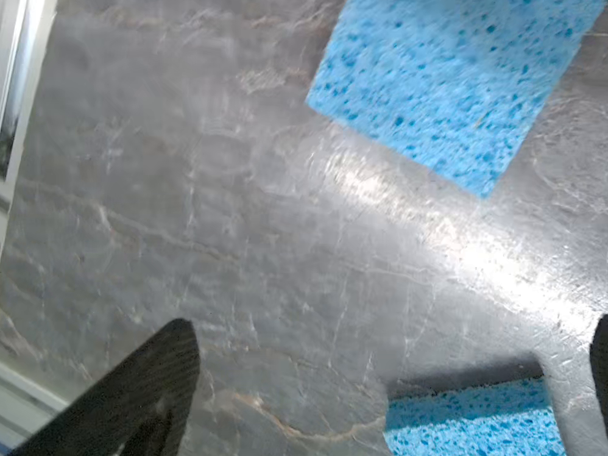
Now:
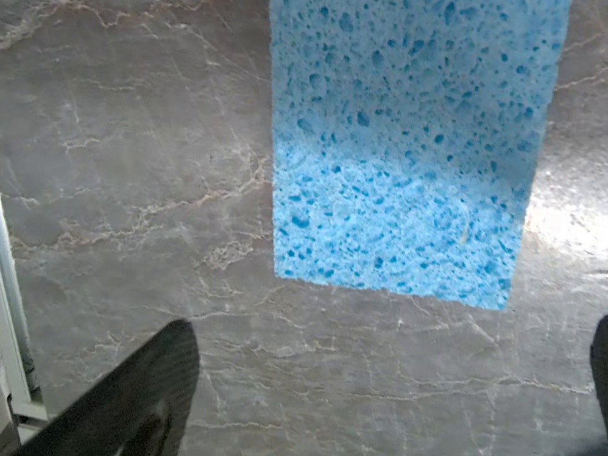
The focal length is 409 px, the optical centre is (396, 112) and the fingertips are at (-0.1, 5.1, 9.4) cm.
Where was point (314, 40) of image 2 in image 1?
out of view
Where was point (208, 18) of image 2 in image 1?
out of view
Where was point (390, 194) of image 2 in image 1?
[432, 63]
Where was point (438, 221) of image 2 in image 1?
[462, 102]
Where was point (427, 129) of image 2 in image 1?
[484, 17]
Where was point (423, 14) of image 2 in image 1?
out of view
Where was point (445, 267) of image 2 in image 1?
[451, 144]
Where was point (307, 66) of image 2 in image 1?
out of view
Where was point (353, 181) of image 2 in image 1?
[407, 40]
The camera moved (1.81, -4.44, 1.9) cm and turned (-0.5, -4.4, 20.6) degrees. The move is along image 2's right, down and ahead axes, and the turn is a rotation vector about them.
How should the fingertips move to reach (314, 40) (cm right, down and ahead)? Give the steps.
In image 1: out of view, so can't triangulate
Depth ~ 10.7 cm
Right of the camera = (x - centre x) * depth / focal length = (314 - 396) * 10.7 / 409 = -2.1 cm
Down from the camera = (y - centre y) * depth / focal length = (40 - 112) * 10.7 / 409 = -1.9 cm
Offset = (right, down, depth) - fingertips = (-2.1, -1.9, 10.7) - (-0.1, 5.1, 9.4) = (-2.0, -7.0, 1.3) cm
Between the fingers? no
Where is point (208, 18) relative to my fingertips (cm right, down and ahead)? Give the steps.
In image 1: out of view, so can't triangulate
Depth ~ 12.3 cm
Right of the camera ~ -5.7 cm
Down from the camera ~ -2.6 cm
Offset = (right, down, depth) - fingertips = (-5.7, -2.6, 12.3) - (-0.1, 5.1, 9.4) = (-5.6, -7.7, 2.9) cm
Between the fingers? no
